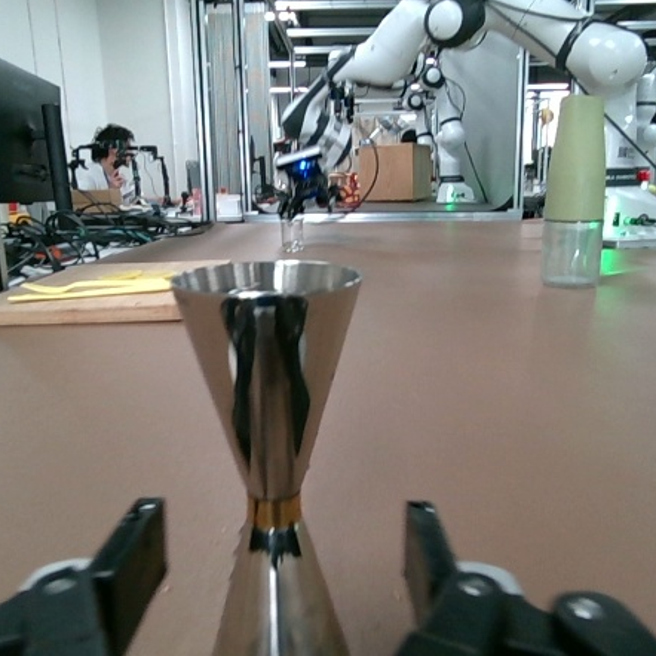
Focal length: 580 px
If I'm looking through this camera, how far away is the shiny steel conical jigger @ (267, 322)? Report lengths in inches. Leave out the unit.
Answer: 5.0
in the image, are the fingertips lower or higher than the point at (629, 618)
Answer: higher
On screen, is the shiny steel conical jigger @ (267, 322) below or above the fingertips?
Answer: above
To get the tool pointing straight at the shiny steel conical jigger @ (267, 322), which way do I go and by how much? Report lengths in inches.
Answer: 0.1 left, 2.4 up
